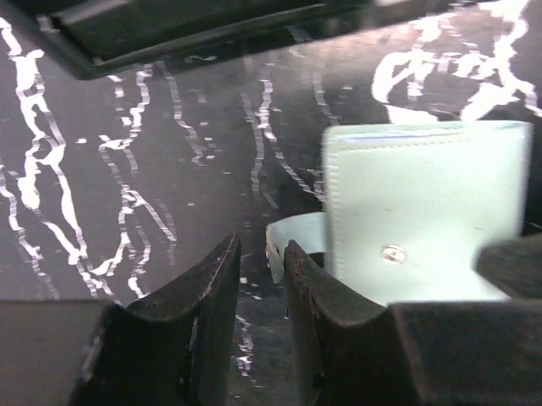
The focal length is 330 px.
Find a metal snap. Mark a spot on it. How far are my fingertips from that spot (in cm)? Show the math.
Where the fingertips would meet: pixel (260, 247), depth: about 14.9 cm
Metal snap: pixel (391, 253), depth: about 14.8 cm
Ahead = object depth - fingertip depth = 14.8 - 14.9 = -0.1 cm
Right of the fingertips: about 5.9 cm
Down from the fingertips: about 0.3 cm
Distance = sqrt(ahead^2 + right^2 + down^2) = sqrt((-0.1)^2 + 5.9^2 + 0.3^2) = 5.9 cm
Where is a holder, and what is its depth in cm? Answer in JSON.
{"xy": [423, 203], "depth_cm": 13.9}
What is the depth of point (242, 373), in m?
0.22
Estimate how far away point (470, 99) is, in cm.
13.4
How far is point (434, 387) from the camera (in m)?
0.03
